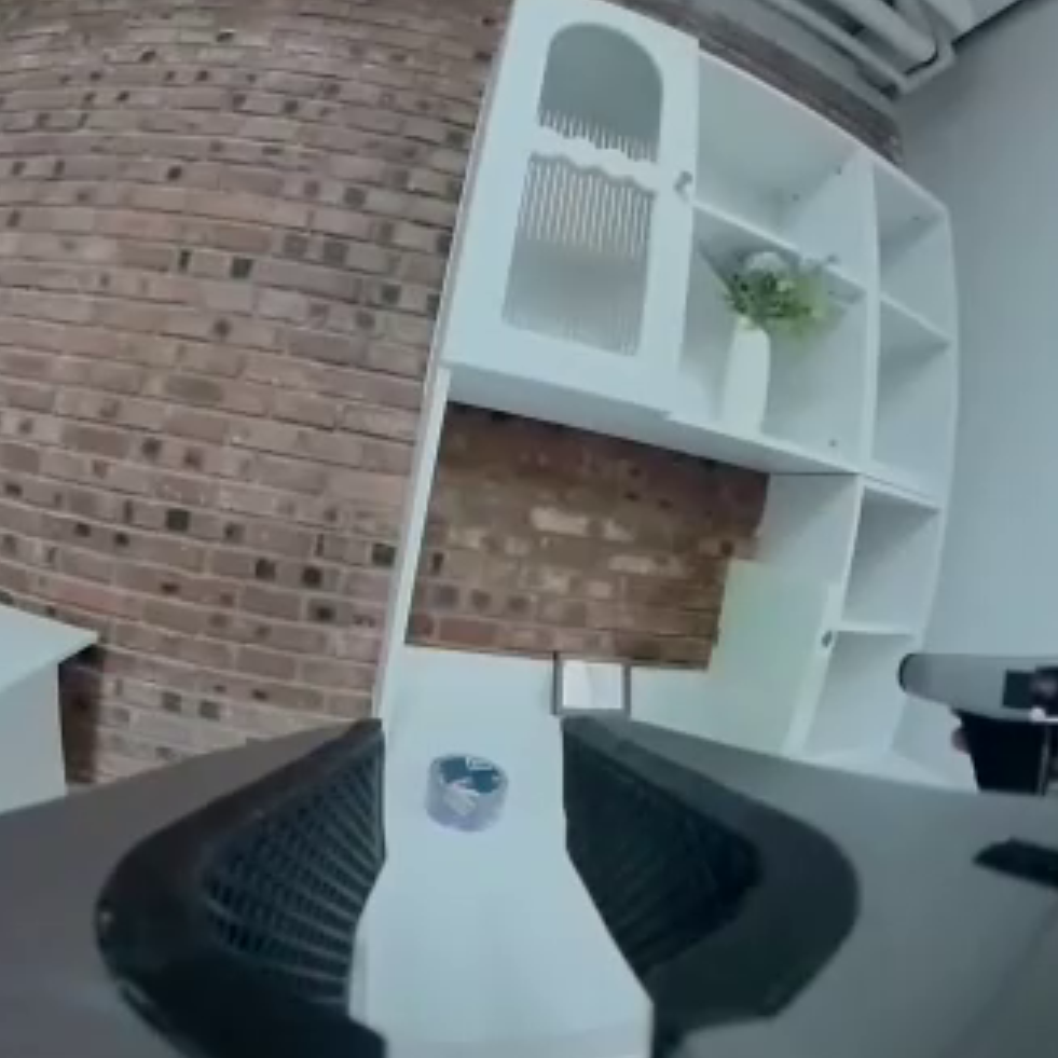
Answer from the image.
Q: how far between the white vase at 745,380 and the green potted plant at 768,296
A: 0.139 m
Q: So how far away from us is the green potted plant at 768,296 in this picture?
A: 0.680 m
